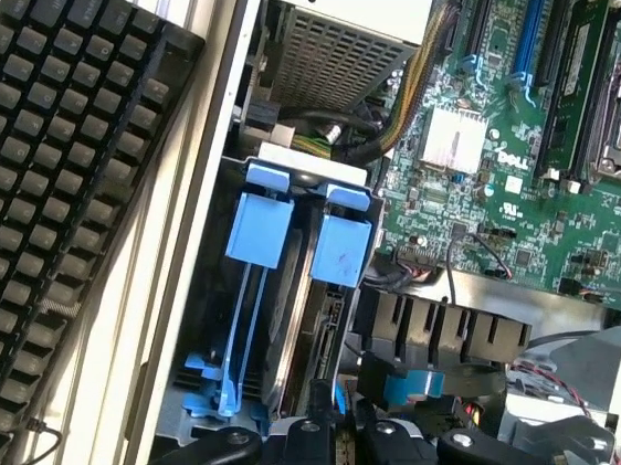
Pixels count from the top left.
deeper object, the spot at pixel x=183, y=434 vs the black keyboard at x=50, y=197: The black keyboard at x=50, y=197
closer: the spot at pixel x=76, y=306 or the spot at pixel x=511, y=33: The spot at pixel x=76, y=306
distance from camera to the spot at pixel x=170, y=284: 0.16 m
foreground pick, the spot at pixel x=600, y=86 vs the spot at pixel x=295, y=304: The spot at pixel x=295, y=304
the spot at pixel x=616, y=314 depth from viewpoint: 0.38 m
